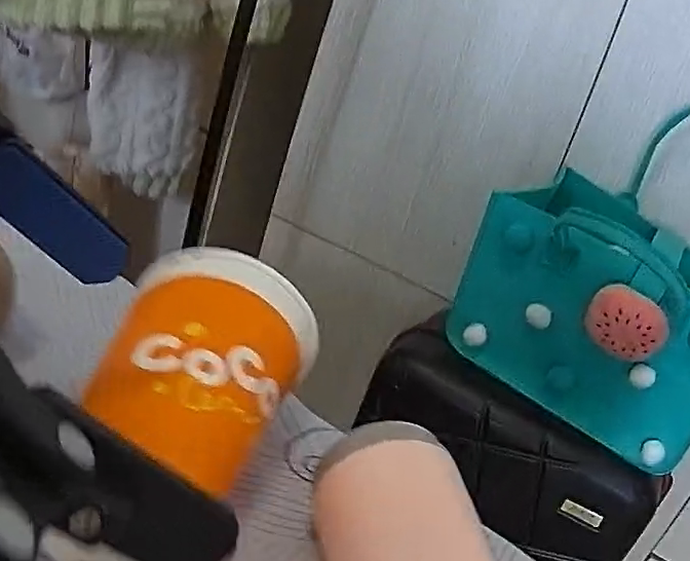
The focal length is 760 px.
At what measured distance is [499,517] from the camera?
2.603 ft

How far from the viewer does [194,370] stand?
273 millimetres

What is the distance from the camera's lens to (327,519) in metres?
0.281

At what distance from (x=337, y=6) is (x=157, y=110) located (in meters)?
0.319

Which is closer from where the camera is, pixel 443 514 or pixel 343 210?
pixel 443 514

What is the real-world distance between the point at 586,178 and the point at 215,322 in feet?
2.089

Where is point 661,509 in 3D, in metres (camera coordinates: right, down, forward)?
(0.433, 0.293, 0.939)

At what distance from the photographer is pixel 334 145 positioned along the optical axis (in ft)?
3.325

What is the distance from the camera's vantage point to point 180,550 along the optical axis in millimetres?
120

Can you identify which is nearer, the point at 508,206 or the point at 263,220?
the point at 508,206

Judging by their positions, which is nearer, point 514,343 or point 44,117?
point 514,343

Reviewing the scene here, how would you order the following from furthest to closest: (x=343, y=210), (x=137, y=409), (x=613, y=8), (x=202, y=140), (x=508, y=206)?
(x=202, y=140), (x=343, y=210), (x=613, y=8), (x=508, y=206), (x=137, y=409)

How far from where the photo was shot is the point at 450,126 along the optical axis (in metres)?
0.941

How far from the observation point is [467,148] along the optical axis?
36.99 inches

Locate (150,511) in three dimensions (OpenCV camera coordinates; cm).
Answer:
(-3.0, 3.5, 11.1)

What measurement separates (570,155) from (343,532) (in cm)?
71.5

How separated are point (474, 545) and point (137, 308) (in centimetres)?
16.4

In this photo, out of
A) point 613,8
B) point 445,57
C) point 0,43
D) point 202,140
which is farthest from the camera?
point 0,43

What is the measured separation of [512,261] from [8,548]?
0.714 m

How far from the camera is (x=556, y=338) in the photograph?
0.751 meters

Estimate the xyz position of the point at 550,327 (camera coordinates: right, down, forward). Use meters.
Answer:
(0.206, 0.043, 0.749)

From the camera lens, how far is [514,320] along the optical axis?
0.770m

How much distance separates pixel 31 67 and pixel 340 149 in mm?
672
